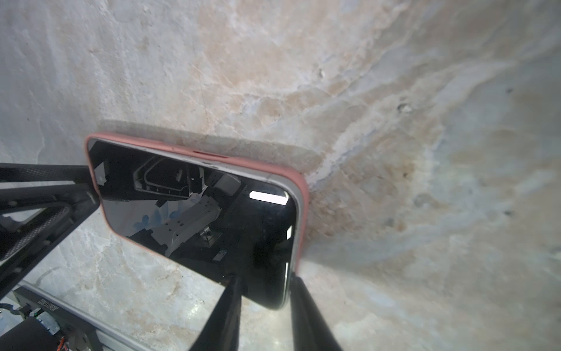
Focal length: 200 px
How far does the arm still need to advance before the fingertips are even with the pink phone case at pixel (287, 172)? Give it in metres. -> 0.021 m from the fingertips.
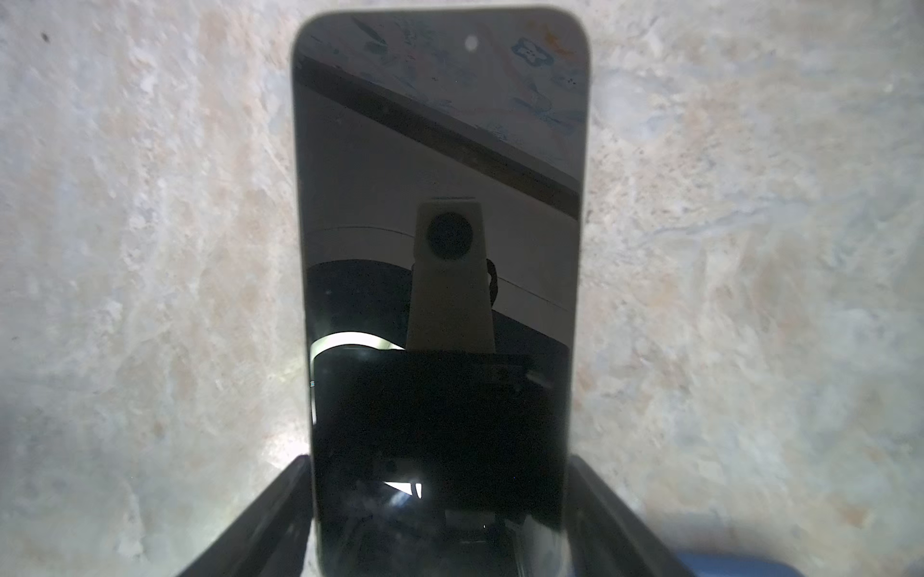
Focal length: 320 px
How far does the arm still need to advance before the fingertips are even with the phone at pixel (441, 103)? Give it in metres. -> 0.027 m from the fingertips.
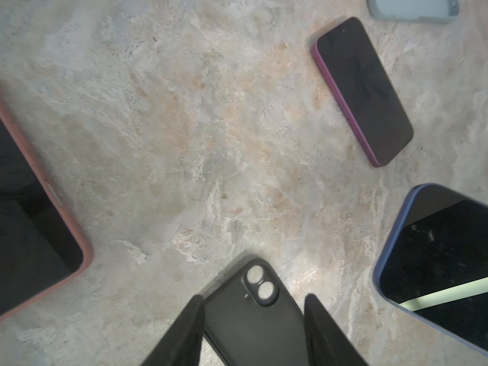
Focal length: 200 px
How far does the arm still need to advance before the fingertips are even with the purple-edged phone at pixel (343, 51)? Give it in metres. -> 0.190 m from the fingertips.
